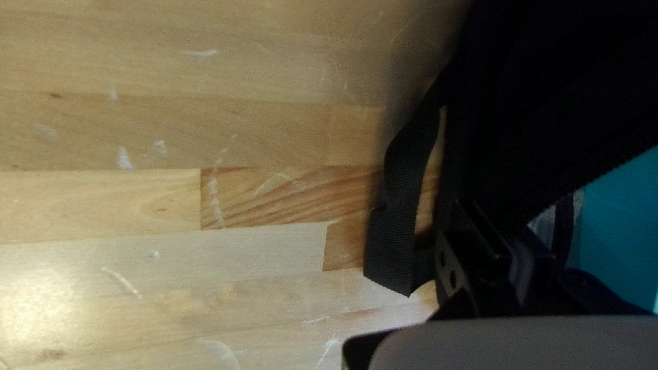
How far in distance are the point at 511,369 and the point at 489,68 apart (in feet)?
0.481

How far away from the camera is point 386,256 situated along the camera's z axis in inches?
8.53

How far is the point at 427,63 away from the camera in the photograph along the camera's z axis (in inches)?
7.87

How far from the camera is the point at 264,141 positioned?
179mm

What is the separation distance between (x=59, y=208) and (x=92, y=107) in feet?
0.135

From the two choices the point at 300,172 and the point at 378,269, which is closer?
the point at 300,172

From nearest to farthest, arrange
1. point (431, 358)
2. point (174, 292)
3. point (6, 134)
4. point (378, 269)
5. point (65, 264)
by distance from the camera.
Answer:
point (431, 358) < point (6, 134) < point (65, 264) < point (174, 292) < point (378, 269)

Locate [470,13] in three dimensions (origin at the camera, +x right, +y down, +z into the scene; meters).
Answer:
(0.064, -0.078, 0.197)

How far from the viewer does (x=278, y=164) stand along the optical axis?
0.607 ft

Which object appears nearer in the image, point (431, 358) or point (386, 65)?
point (431, 358)

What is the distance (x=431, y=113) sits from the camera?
194 mm

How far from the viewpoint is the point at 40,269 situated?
0.158 metres

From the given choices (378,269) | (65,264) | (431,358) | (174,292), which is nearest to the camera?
(431,358)

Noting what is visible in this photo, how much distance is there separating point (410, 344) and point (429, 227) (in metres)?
0.154

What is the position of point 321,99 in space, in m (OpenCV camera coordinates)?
(-0.003, -0.037, 0.184)

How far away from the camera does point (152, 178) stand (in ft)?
0.539

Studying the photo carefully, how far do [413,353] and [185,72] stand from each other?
0.427ft

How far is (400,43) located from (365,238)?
96mm

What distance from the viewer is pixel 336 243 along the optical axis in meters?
0.212

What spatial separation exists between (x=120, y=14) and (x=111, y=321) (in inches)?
4.94

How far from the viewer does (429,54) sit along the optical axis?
0.199 meters

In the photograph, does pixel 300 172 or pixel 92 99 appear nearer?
pixel 92 99

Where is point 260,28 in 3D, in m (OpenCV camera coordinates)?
(-0.027, -0.061, 0.164)
